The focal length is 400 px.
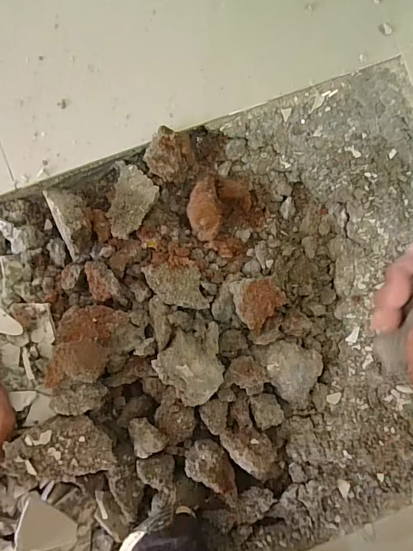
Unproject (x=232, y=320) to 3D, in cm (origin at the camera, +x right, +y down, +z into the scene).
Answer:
(3.7, 6.4, 56.3)

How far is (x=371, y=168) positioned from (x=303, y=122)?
12.2cm

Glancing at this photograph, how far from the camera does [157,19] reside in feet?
1.902

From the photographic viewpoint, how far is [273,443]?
559 mm

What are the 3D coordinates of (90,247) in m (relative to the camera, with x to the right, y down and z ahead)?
(-0.164, -0.039, 0.558)

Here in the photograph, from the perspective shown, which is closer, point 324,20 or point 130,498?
point 130,498

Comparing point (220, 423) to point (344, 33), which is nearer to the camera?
point (220, 423)

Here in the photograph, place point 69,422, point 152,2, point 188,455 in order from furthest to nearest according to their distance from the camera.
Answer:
point 152,2 > point 188,455 > point 69,422

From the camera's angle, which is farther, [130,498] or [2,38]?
[2,38]

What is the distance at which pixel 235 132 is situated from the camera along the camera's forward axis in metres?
0.584

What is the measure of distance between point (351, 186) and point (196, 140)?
24.2 centimetres

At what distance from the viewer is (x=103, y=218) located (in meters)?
0.536

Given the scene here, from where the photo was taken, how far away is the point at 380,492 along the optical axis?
0.545 m

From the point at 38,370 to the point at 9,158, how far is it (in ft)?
0.971

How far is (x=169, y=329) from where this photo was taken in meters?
0.522

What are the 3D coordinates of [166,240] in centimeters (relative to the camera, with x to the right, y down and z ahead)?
(-5.6, -4.8, 55.5)

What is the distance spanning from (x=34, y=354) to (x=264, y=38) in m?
0.560

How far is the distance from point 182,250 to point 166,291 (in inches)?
2.50

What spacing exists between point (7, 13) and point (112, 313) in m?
0.457

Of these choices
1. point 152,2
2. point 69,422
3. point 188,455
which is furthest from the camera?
point 152,2

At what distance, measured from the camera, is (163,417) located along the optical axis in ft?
1.686

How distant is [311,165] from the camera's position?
580 millimetres

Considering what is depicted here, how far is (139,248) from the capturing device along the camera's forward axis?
55.2 centimetres
